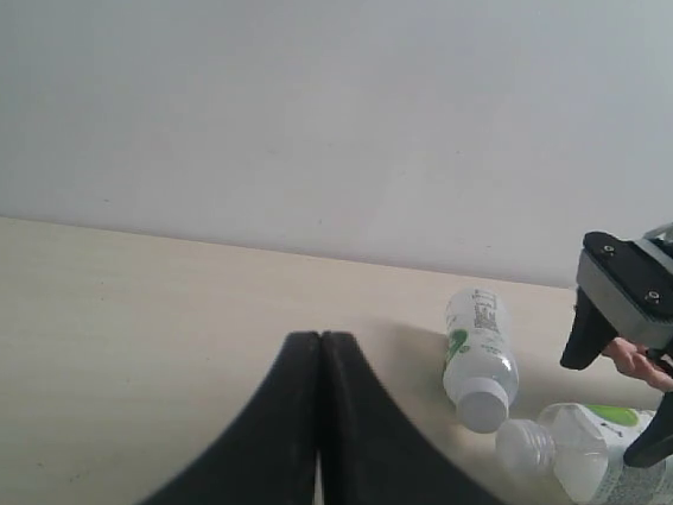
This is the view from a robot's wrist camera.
camera-nearest of the spot at (268, 215) and the spot at (49, 464):
the spot at (49, 464)
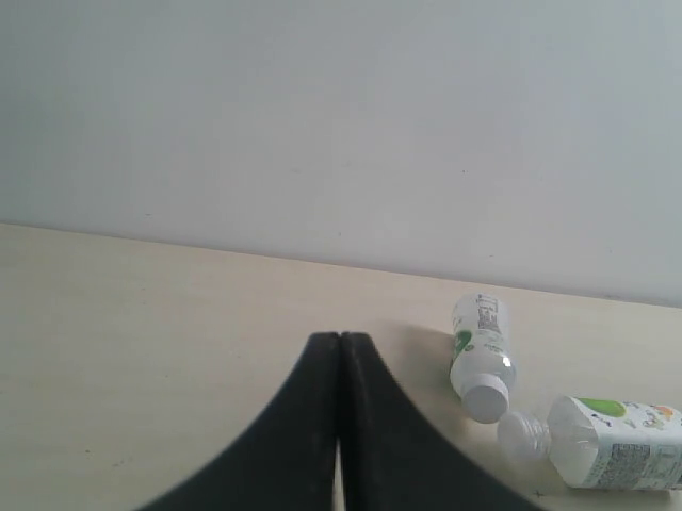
camera-nearest of the spot at (247, 27) and the spot at (652, 306):
the spot at (247, 27)
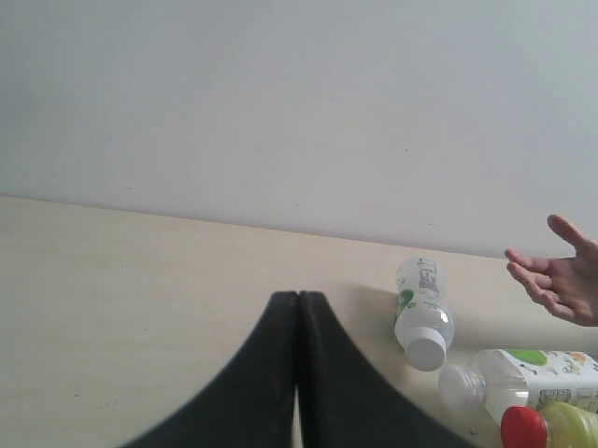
camera-nearest of the spot at (330, 181) and the spot at (343, 410):
the spot at (343, 410)
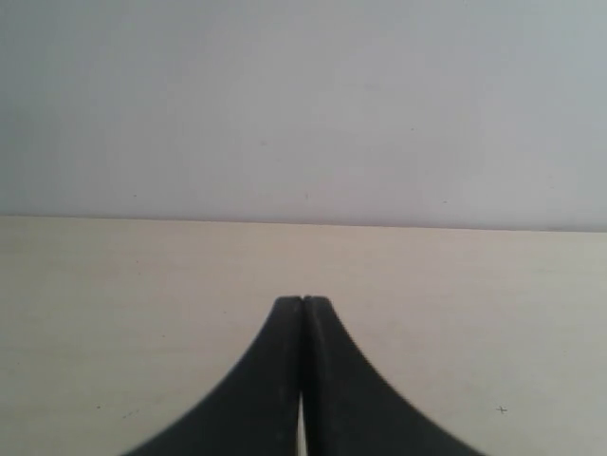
camera-nearest of the spot at (202, 335) and the spot at (283, 291):
the spot at (202, 335)
